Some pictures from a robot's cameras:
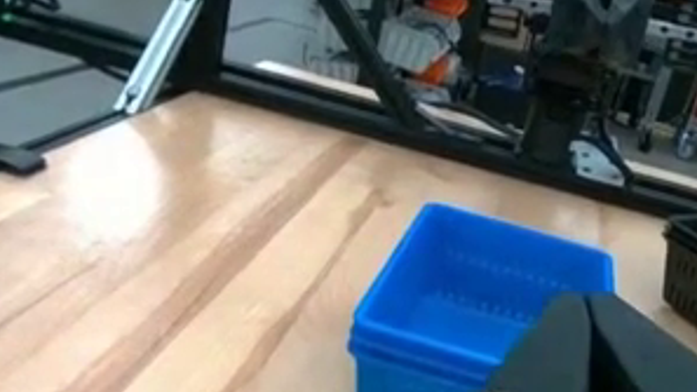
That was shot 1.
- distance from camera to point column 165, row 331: 41 cm
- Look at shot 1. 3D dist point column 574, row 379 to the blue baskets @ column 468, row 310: 38 cm
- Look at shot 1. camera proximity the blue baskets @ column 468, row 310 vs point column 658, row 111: the blue baskets @ column 468, row 310
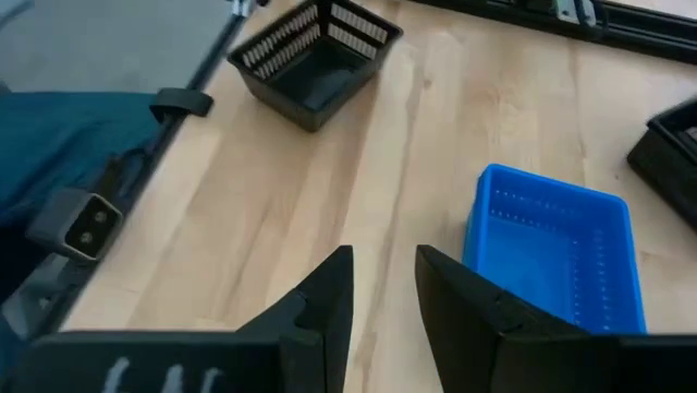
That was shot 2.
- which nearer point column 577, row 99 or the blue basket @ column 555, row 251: the blue basket @ column 555, row 251
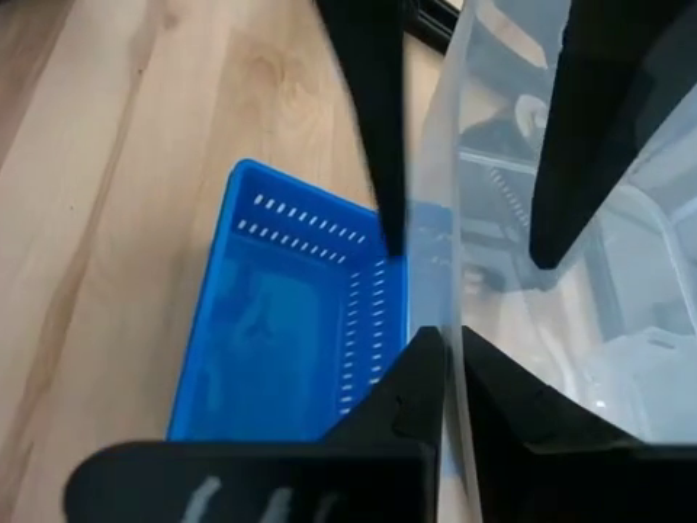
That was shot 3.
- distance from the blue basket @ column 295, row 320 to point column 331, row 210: 8 cm
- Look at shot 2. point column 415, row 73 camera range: 42 cm
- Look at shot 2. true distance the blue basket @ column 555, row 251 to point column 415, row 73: 25 cm
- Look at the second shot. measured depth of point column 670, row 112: 34 cm
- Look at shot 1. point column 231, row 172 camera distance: 62 cm
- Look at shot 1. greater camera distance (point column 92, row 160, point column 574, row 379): point column 92, row 160
